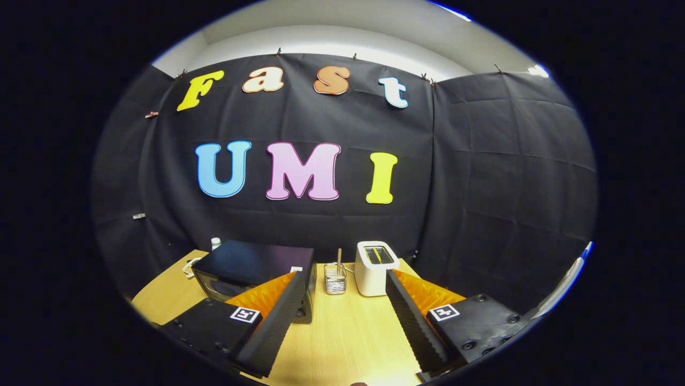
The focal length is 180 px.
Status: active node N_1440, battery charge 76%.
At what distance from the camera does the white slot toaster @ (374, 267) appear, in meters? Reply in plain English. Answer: The camera sees the white slot toaster @ (374, 267) at a depth of 0.51 meters.
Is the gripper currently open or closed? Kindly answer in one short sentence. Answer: The gripper is open.
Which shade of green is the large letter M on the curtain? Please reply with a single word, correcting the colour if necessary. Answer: Pink
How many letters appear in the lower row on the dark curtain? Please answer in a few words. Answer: Three letters
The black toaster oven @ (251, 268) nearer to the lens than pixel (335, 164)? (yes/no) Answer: Yes
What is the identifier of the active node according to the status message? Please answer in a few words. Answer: Node N_1440
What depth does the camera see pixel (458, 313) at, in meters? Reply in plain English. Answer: In camera coordinates, pixel (458, 313) has a depth of 0.05 meters.
